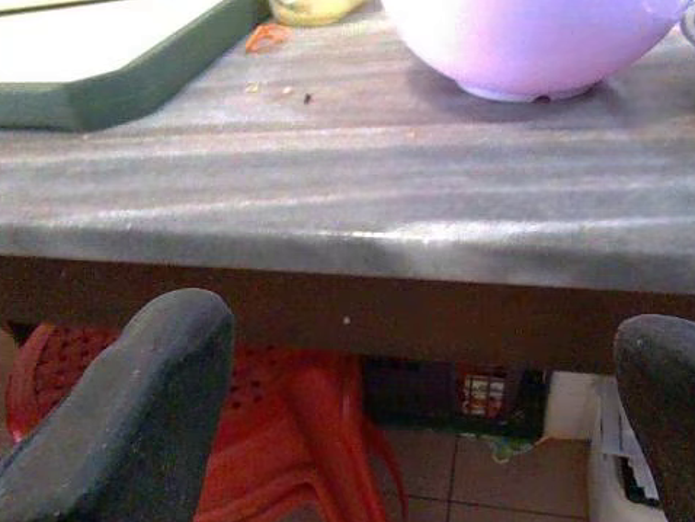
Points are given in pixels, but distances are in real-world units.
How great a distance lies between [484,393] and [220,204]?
2.715 feet

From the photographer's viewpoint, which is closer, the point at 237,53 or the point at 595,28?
the point at 595,28

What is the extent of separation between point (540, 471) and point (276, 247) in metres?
0.84

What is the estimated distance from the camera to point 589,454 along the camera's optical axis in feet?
2.82

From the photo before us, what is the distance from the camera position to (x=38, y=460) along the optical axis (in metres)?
0.06

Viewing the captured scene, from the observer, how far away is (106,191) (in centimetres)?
22.7

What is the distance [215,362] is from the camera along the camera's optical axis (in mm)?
88

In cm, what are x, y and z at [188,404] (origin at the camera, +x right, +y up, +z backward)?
(-2.1, -1.9, -7.8)

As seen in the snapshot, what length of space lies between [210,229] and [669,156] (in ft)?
0.52

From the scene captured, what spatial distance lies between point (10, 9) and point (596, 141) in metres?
0.35

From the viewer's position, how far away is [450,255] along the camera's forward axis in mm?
177

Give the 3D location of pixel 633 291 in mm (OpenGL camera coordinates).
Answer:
(81, -9, -162)

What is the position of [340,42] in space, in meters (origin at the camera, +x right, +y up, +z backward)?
(-0.003, 0.121, -0.336)

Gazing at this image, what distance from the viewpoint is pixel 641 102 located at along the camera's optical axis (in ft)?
0.76

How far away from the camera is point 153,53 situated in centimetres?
27.5

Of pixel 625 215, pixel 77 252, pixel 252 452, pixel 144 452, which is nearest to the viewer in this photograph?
pixel 144 452

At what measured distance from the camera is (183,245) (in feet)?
0.66

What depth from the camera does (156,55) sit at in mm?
275

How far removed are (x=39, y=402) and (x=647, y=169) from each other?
48.5 centimetres

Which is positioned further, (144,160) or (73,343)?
(73,343)

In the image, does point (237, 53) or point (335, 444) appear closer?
point (237, 53)

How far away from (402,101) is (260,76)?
85mm

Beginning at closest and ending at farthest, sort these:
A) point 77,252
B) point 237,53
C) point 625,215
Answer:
point 625,215, point 77,252, point 237,53
